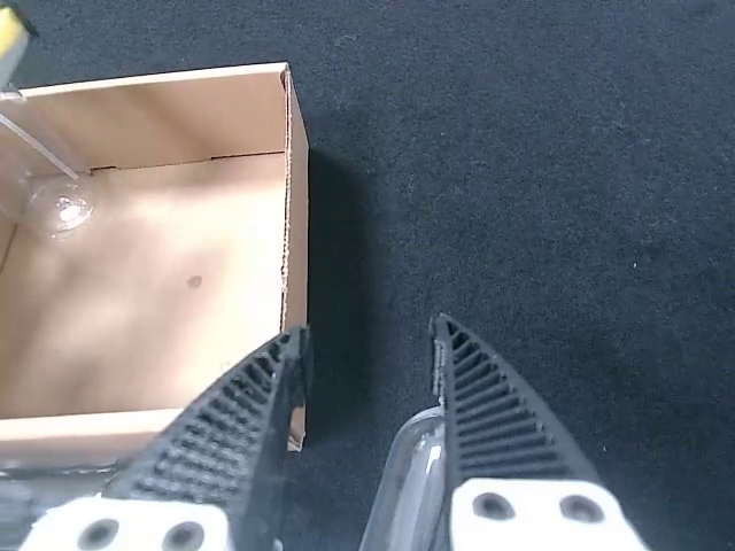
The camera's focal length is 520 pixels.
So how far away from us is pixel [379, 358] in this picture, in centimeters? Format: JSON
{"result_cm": 20.8}

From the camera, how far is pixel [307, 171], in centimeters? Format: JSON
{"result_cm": 24.4}

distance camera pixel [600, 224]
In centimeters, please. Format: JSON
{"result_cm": 22.3}

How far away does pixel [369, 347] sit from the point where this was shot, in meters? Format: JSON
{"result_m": 0.211}

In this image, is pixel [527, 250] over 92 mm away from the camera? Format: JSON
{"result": true}

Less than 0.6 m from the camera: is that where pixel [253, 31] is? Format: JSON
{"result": true}

